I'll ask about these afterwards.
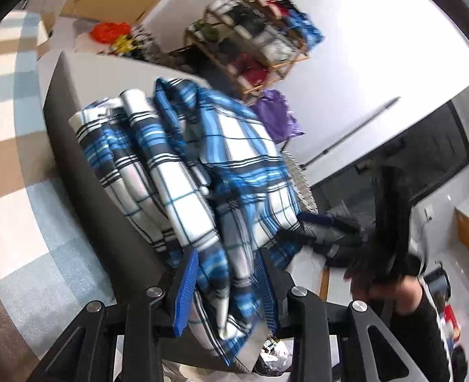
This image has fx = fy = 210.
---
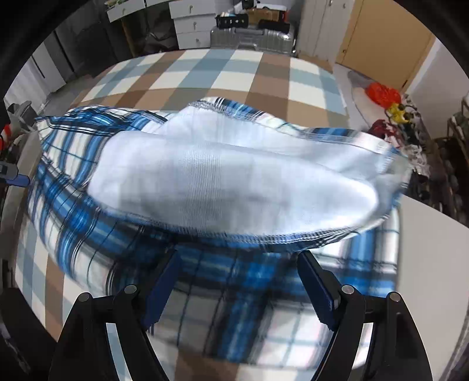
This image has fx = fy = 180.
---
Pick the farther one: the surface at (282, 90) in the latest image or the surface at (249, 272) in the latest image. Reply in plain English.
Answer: The surface at (282, 90) in the latest image is the more distant one.
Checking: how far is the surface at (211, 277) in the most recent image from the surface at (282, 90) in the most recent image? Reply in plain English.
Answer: 293 mm
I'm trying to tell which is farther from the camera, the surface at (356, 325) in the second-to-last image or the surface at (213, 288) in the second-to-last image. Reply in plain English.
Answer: The surface at (213, 288) in the second-to-last image sits farther back.
